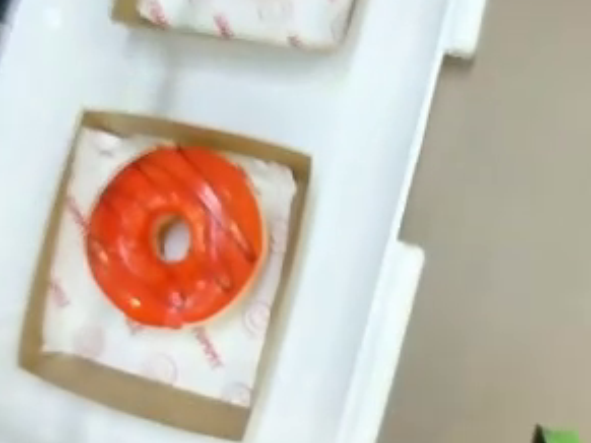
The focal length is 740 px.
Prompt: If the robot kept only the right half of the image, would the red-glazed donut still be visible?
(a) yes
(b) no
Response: b

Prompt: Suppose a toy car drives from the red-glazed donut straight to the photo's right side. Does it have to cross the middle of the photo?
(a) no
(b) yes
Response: b

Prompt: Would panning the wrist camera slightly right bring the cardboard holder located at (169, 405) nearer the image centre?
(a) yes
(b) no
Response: b

